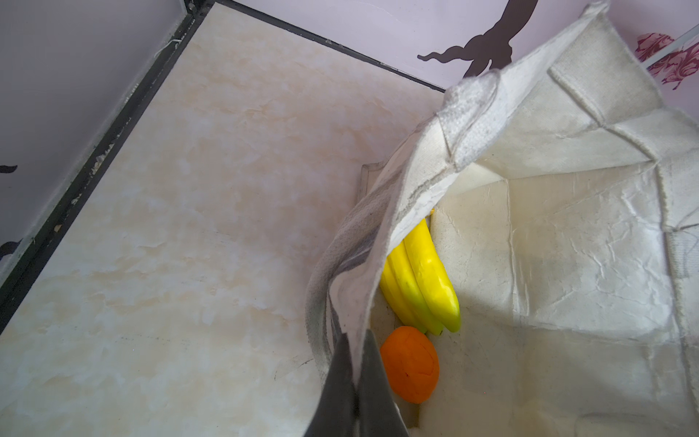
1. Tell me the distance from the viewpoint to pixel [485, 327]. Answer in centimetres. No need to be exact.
31 centimetres
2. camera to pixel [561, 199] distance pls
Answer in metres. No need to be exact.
0.28 metres
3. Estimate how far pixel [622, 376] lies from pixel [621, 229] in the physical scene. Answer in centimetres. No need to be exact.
13 centimetres
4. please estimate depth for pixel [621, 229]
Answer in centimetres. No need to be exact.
23 centimetres
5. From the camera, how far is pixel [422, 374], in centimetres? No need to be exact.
27 centimetres
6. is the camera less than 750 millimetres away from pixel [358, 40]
yes
